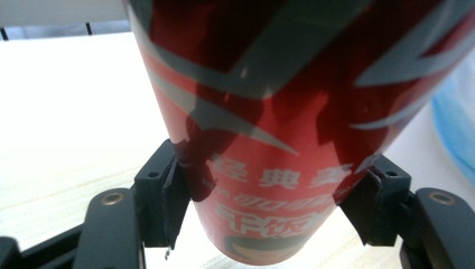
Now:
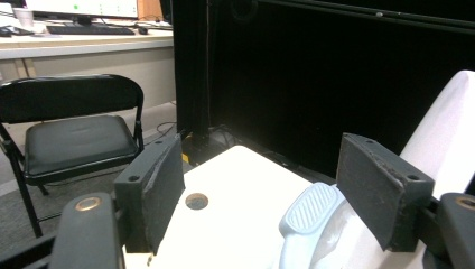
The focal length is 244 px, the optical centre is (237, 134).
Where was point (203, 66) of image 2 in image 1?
out of view
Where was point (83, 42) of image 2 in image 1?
out of view
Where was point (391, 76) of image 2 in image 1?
out of view
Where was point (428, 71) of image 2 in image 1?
out of view
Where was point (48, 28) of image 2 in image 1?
out of view
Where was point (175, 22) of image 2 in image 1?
out of view
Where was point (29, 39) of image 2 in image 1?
out of view
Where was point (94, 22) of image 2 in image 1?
out of view
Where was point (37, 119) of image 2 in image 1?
out of view
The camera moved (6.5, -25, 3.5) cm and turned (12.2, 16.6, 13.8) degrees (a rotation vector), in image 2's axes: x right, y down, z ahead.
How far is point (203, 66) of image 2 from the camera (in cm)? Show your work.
Match in image 1: out of view, so can't triangulate
Depth by eye ≈ 150.2 cm
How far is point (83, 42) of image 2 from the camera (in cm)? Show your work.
Match in image 1: out of view, so can't triangulate
Depth by eye ≈ 127.0 cm
